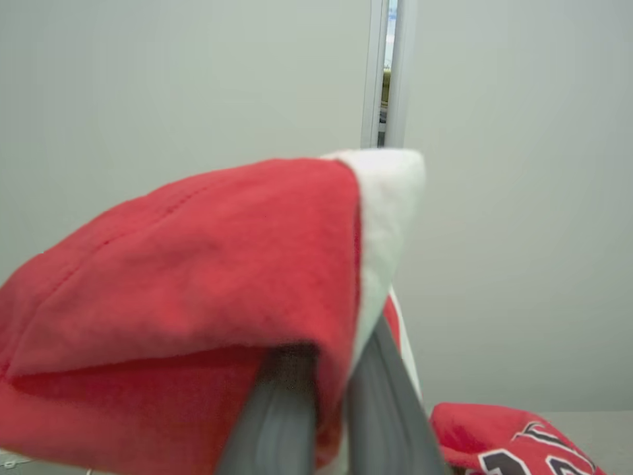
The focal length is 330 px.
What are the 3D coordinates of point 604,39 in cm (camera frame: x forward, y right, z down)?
(55.5, 55.0, -38.0)

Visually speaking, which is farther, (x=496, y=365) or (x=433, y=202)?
(x=496, y=365)

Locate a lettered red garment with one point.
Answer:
[510,441]

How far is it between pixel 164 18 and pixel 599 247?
0.979 metres

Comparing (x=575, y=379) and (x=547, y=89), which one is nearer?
(x=547, y=89)

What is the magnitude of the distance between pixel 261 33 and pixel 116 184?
373 millimetres

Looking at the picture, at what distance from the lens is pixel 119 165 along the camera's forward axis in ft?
1.948

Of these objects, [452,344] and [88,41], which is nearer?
[88,41]

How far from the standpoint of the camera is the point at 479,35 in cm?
55.8

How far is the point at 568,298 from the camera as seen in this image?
0.696m

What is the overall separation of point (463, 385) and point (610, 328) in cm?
38.9

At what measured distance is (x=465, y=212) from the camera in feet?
2.106

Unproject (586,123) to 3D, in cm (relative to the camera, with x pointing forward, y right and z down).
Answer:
(60.3, 54.5, -23.0)

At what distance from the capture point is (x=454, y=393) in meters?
0.744

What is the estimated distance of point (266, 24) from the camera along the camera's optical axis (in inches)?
21.62

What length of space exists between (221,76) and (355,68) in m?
0.235

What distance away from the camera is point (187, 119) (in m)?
0.581

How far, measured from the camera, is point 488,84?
58.2 centimetres
